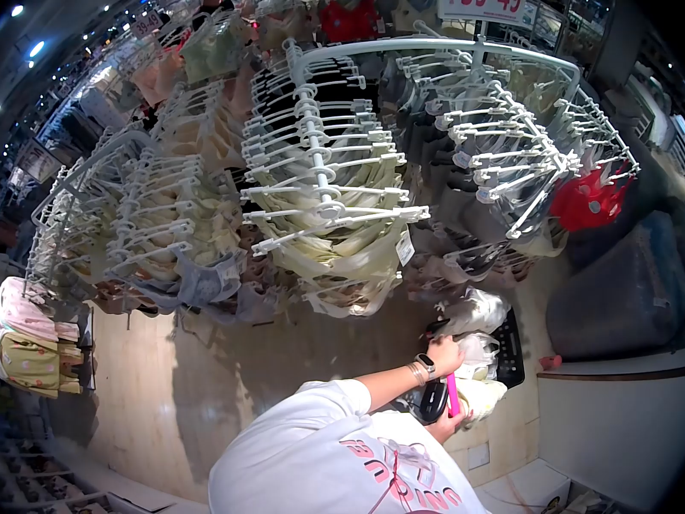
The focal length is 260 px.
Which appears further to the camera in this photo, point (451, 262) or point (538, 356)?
point (538, 356)

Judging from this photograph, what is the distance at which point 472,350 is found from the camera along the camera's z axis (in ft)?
3.140

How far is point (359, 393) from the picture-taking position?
0.421 meters

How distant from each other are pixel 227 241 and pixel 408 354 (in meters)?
1.180

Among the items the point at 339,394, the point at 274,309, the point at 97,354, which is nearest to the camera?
the point at 339,394

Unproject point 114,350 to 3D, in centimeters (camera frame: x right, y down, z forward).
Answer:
(-205.7, 83.1, 159.5)

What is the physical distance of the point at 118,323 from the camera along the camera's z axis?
5.344ft

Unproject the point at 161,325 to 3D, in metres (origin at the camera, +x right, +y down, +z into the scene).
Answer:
(-1.318, 0.496, 1.553)

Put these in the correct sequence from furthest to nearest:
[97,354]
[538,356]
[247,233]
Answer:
[97,354] > [538,356] > [247,233]

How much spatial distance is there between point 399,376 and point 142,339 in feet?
6.663

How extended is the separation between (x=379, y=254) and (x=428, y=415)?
0.401 m

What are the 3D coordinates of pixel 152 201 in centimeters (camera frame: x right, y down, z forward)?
(-50.9, -15.5, 56.3)

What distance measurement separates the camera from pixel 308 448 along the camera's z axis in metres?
0.229

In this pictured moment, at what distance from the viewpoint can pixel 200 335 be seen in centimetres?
150.7

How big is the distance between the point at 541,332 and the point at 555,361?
222 millimetres

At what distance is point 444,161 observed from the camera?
51.1 cm

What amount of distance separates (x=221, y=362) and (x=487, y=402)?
4.893ft

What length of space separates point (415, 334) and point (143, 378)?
1979 mm

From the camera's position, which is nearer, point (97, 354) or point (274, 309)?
point (274, 309)

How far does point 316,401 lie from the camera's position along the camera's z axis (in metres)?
0.352

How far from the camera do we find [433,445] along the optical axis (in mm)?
387

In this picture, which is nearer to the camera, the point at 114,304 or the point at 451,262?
the point at 451,262

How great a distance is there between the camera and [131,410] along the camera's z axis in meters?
1.326
